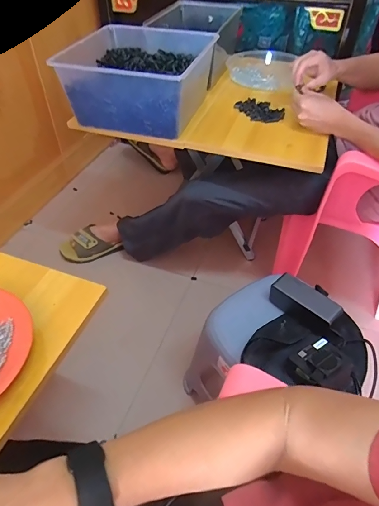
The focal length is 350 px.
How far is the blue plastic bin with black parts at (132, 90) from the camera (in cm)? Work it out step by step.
Edge pixels: (47, 64), (208, 78)
True size ≈ 38.2 cm
Apparent size = √((208 - 47)² + (78 - 64)²) = 162 px
Depth = focal length · true size / apparent size = 350 · 38.2 / 162 = 82.5 cm
